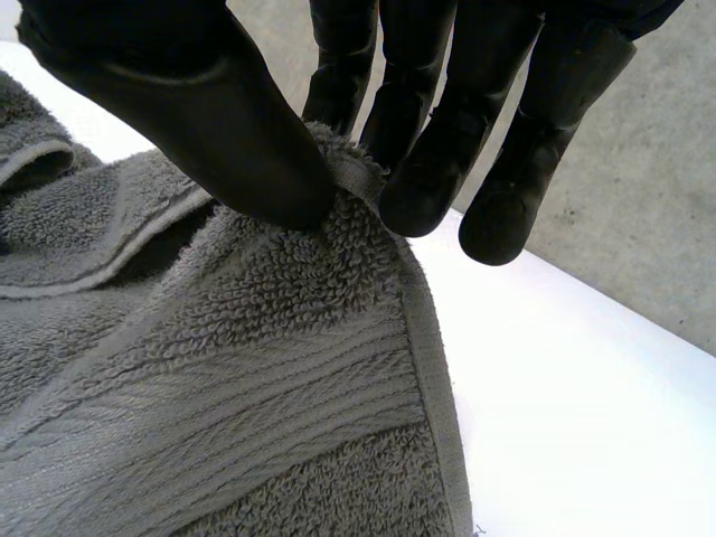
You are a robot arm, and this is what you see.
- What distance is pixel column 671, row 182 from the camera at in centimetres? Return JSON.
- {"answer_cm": 53.6}
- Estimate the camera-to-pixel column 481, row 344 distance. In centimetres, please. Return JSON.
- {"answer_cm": 41.3}
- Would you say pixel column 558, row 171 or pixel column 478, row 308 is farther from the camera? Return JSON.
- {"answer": "pixel column 558, row 171"}
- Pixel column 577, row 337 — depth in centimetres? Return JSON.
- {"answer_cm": 47.7}
